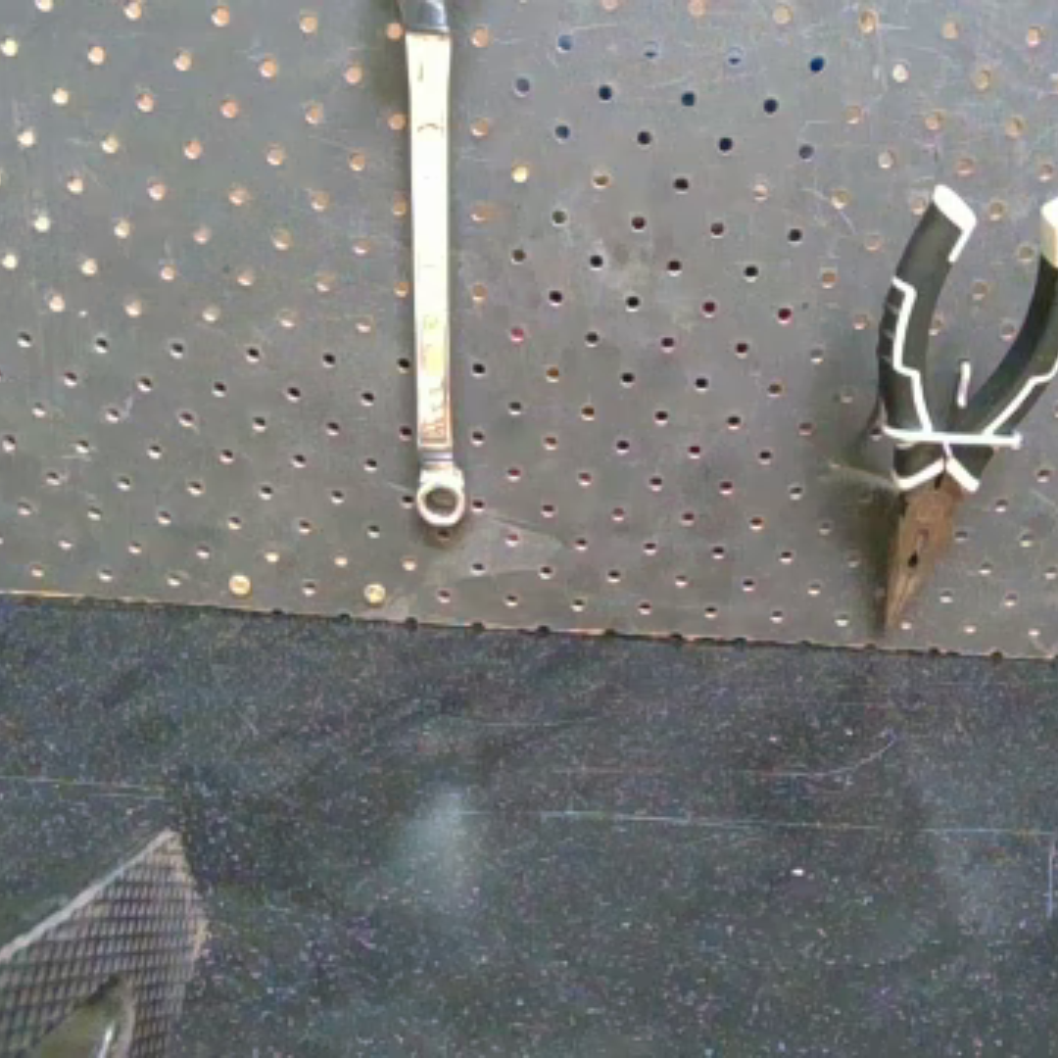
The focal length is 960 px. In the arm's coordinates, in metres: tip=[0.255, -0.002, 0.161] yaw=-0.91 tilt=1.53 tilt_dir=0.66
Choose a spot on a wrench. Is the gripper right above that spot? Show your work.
Wrench: pixel (433, 268)
Where the gripper would land: below the image
Gap right in the image ≈ -0.082 m
Gap up in the image ≈ 0.243 m
Image right, in the arm's axes = (cos(yaw), sin(yaw)) = (cos(-0.91), sin(-0.91)) = (0.614, -0.790)
Image up, in the arm's axes = (-sin(yaw), cos(yaw)) = (0.790, 0.614)
Move = gap right × image right + gap up × image up = -0.082 × (0.614, -0.790) + 0.243 × (0.790, 0.614) = (0.142, 0.214) m
Goal = tip + move = (0.255, -0.002) + (0.142, 0.214) = (0.397, 0.212) m
Length of the move = √(0.142² + 0.214²) = 0.257 m
Lined up (within 0.02 m)? 0.257 ≥ 0.02, so no
